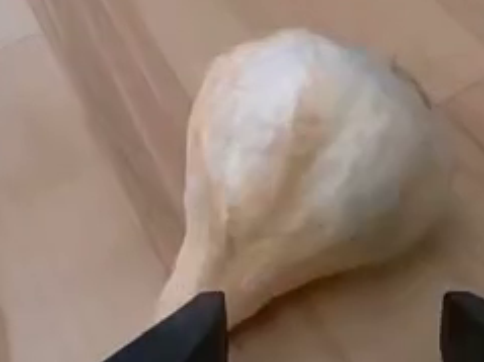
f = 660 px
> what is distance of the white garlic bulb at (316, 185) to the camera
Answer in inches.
4.4 inches
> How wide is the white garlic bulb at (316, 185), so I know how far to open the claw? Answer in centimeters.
4.8 centimeters
